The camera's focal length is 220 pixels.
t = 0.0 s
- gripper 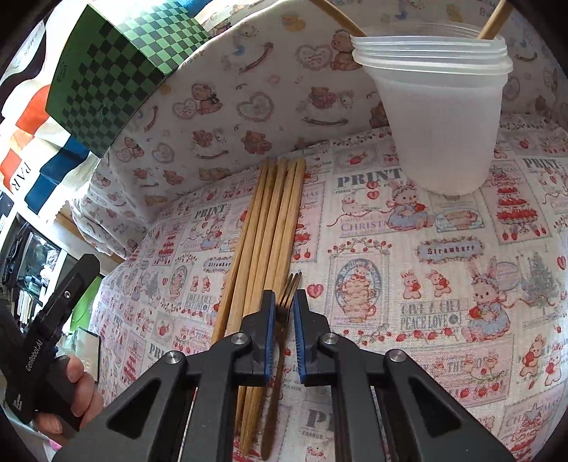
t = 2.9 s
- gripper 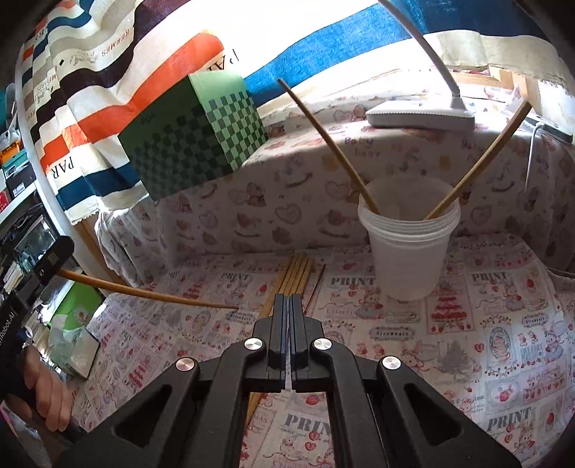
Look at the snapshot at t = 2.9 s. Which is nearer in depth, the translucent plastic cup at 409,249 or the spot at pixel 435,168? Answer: The translucent plastic cup at 409,249
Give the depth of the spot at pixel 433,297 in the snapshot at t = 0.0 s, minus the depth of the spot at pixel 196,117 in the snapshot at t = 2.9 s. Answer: -10.8 centimetres
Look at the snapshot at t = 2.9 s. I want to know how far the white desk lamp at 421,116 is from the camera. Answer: 16.7 centimetres
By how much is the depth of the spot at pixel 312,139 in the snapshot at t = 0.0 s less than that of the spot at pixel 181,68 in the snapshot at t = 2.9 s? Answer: 5.2 centimetres
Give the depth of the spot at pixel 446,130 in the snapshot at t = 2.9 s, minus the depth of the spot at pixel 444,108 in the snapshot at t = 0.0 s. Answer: 9.6 centimetres
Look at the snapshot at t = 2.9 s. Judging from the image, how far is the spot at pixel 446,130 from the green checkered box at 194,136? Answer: 27.7 centimetres
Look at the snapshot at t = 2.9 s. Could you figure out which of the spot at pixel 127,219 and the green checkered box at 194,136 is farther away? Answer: The spot at pixel 127,219
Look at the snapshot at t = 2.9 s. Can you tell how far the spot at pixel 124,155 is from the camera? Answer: 31.9 centimetres
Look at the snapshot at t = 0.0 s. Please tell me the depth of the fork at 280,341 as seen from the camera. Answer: 12.4 centimetres
